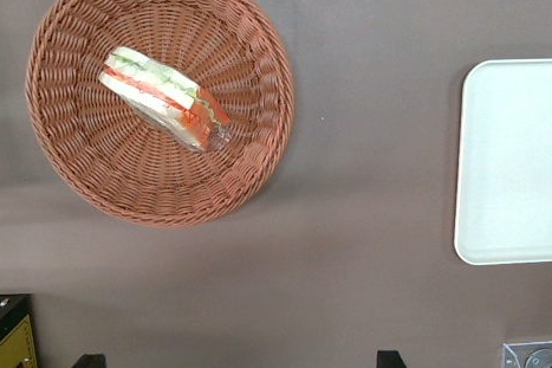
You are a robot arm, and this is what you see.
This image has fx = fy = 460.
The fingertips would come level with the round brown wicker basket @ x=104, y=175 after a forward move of 15.7 in.
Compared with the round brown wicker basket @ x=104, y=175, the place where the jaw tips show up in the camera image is lower.
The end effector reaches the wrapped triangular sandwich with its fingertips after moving 3.6 in left, 3.7 in up and 12.1 in forward.
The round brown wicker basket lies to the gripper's left.
